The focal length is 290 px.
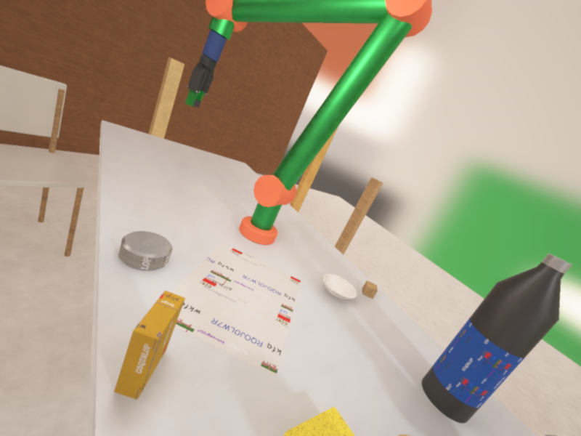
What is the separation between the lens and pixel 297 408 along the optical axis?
385 mm

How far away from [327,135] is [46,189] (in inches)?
72.64

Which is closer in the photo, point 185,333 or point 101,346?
point 101,346

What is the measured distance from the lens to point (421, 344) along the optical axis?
0.664 meters

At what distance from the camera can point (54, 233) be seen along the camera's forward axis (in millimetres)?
1741

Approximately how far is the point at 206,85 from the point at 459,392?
0.967 meters

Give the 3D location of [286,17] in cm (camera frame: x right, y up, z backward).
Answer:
(-1.0, 49.4, -71.0)

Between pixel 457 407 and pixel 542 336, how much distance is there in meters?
0.176

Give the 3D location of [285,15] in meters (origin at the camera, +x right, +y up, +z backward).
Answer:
(-0.013, 0.496, -0.706)

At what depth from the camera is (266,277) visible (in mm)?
647

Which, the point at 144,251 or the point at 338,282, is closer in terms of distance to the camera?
the point at 144,251

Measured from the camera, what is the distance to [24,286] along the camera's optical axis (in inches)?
52.82

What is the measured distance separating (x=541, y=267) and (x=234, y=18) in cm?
88.8

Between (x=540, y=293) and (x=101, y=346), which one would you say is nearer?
(x=101, y=346)

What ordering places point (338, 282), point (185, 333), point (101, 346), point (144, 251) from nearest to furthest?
point (101, 346)
point (185, 333)
point (144, 251)
point (338, 282)

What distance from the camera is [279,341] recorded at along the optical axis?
48.5cm

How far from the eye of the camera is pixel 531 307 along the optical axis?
0.421m

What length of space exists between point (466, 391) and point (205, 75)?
957 mm

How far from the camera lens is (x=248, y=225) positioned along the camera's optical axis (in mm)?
777

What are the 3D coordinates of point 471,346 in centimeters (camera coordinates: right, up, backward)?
(29.6, -20.9, -46.9)

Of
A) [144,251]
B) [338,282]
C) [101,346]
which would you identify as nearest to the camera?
[101,346]

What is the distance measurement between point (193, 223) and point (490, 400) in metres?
0.759

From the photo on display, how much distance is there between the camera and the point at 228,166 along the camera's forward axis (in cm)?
141.8
